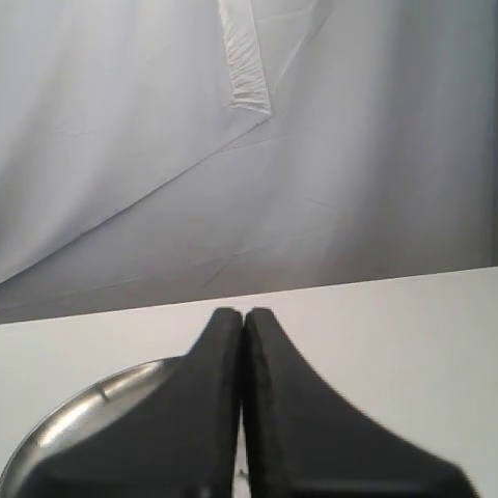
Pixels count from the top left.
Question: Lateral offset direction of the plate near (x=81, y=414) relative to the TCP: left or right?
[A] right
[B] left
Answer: B

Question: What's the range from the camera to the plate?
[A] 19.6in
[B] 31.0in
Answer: A

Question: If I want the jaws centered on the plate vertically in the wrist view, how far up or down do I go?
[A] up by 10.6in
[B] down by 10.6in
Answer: B

